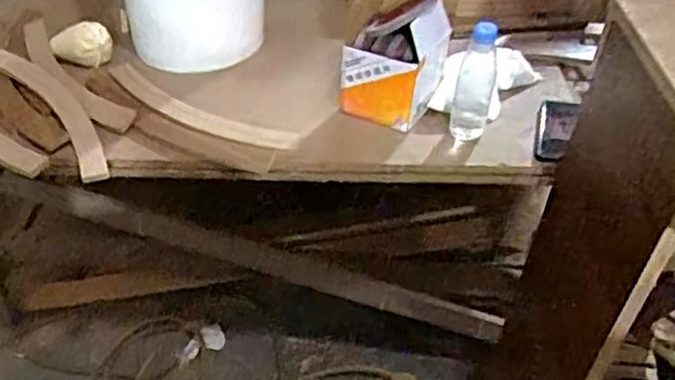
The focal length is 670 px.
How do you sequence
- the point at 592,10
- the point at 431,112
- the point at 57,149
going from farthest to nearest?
the point at 592,10, the point at 431,112, the point at 57,149

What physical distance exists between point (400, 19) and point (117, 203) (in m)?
0.65

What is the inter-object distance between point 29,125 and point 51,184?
0.569ft

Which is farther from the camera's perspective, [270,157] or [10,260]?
[10,260]

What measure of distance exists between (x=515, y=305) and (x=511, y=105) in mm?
486

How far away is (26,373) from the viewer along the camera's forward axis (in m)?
1.52

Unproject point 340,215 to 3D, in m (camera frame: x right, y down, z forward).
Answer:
(0.005, 0.069, 1.793)

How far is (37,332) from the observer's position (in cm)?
162.1

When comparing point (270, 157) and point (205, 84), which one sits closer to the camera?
point (270, 157)

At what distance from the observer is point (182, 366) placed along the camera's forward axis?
5.120 ft

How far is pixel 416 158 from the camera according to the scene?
113.0cm

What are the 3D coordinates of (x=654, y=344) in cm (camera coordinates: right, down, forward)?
(71.5, 35.9, 165.4)

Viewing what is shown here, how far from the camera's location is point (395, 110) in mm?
1154

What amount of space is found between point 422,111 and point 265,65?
1.185ft

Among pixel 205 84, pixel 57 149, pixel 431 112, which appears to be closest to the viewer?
pixel 57 149

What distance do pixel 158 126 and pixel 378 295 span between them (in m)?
0.58

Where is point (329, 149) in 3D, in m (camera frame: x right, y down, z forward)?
(-0.015, -0.067, 1.122)

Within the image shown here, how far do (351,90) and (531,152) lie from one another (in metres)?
0.31

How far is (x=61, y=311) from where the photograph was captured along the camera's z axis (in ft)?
5.49

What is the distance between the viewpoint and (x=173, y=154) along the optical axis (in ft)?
3.65

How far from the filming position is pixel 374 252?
174.1cm

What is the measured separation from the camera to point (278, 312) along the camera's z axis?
1783 mm

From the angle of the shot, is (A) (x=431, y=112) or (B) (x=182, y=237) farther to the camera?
(B) (x=182, y=237)
